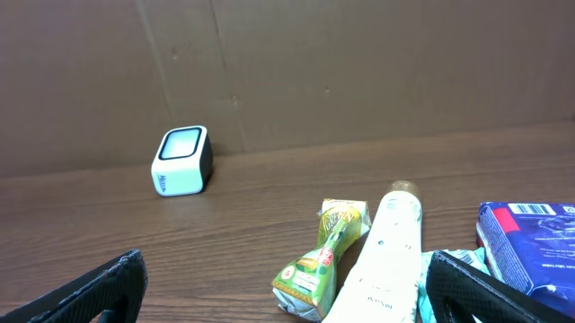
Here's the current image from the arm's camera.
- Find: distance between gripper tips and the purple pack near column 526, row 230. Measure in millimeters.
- 269 mm
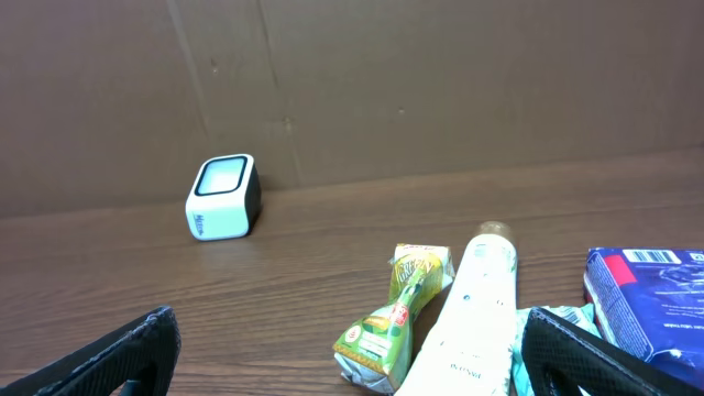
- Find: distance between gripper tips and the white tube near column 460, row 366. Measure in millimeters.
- 195 mm
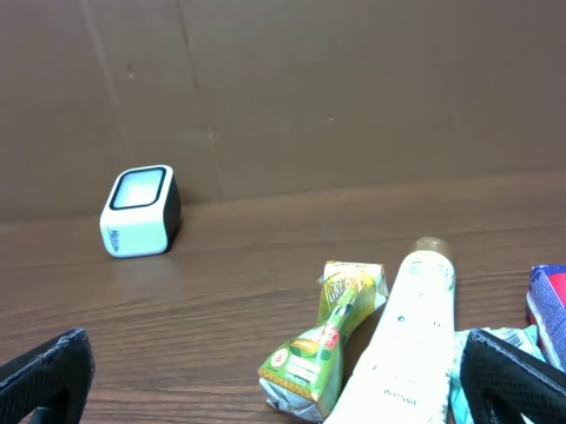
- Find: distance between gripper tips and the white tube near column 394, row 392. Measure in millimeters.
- 195 mm
